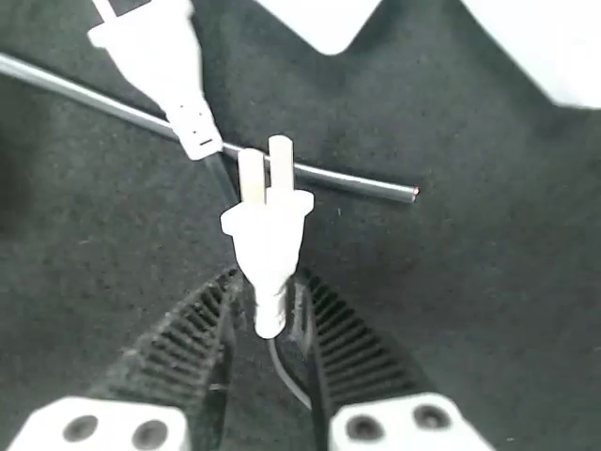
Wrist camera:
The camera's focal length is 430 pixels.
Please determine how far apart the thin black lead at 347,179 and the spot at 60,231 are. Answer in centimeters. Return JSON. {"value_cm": 9.2}
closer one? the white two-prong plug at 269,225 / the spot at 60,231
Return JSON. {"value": "white two-prong plug at 269,225"}
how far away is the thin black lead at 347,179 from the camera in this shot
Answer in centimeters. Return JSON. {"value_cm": 12.8}
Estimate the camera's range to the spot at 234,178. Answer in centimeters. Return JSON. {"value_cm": 13.0}
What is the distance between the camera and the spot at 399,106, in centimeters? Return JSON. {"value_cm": 12.1}
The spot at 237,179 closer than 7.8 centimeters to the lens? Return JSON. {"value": false}
